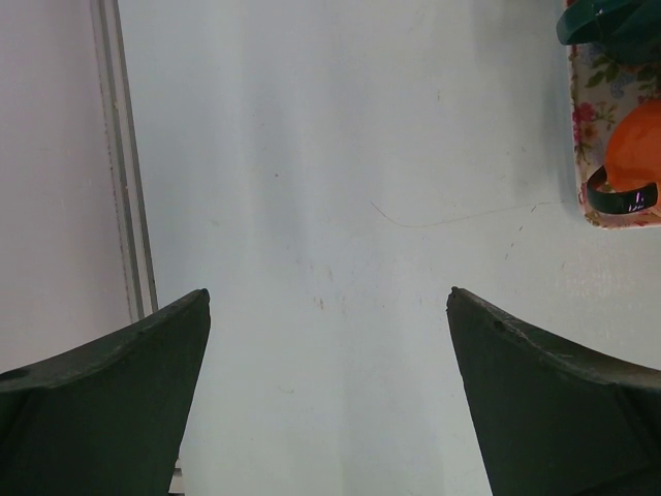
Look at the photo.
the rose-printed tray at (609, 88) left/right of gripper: right
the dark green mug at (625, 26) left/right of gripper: right
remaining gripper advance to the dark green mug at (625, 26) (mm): 196
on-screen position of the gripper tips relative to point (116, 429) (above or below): above
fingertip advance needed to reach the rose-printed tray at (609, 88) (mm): 225
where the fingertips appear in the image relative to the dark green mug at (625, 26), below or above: below
